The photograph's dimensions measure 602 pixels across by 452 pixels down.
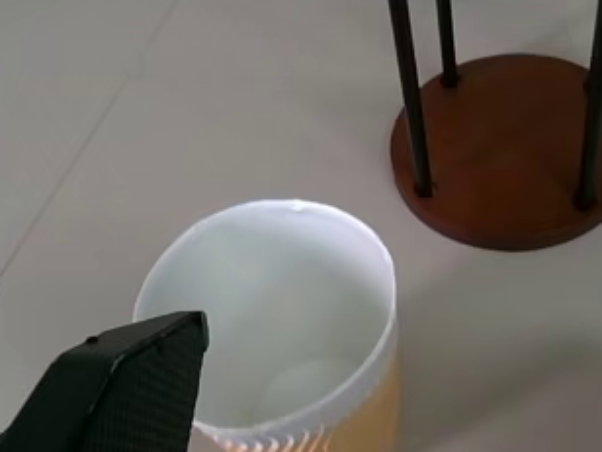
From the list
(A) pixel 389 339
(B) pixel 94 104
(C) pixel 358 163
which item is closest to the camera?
(A) pixel 389 339

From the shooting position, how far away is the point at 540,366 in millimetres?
270

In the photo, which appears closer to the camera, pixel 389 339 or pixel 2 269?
pixel 389 339

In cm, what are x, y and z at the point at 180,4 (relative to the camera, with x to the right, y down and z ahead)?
(-6.5, -12.1, 43.9)

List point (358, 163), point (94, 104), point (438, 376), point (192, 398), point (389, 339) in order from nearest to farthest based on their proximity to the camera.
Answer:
1. point (192, 398)
2. point (389, 339)
3. point (438, 376)
4. point (358, 163)
5. point (94, 104)

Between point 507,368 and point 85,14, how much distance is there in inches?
12.43

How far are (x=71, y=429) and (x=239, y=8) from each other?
1.252 ft

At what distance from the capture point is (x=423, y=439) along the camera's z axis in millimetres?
265

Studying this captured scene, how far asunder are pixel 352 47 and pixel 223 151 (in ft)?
0.275

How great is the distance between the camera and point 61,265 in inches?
13.77

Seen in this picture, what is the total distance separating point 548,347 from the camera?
0.898 ft

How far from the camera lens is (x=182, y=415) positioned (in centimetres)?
9.6

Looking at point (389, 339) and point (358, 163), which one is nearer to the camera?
point (389, 339)

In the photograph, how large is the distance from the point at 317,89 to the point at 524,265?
0.454 feet

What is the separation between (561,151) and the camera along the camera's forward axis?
1.030 feet

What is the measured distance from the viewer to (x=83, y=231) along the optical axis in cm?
35.8

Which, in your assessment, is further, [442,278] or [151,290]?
[442,278]

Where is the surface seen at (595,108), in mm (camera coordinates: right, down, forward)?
(101, -40, 258)

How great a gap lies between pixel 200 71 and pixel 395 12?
0.558 feet

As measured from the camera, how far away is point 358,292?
9.32 inches

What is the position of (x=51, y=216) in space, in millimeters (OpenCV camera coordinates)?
(-114, -4, 369)

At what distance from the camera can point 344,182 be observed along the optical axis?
340 mm

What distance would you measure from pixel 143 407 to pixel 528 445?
204mm
